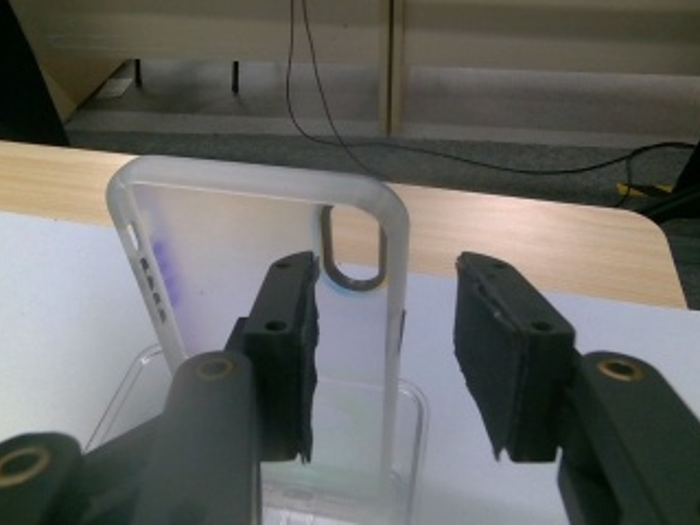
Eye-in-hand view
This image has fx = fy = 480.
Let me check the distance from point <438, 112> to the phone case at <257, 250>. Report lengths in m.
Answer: 1.65
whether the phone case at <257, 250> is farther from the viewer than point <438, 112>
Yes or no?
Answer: no
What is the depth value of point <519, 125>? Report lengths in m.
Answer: 1.58
